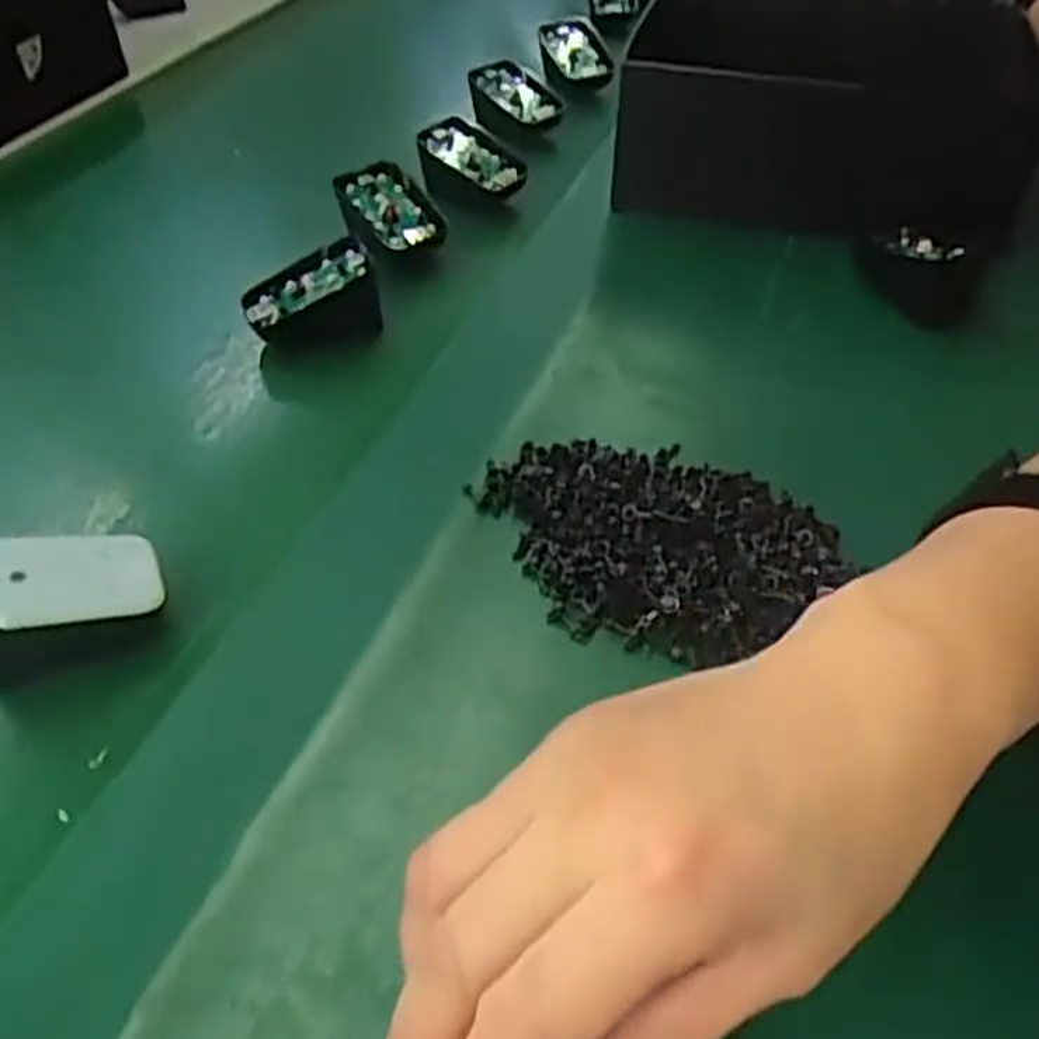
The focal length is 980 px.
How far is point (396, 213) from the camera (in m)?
0.560
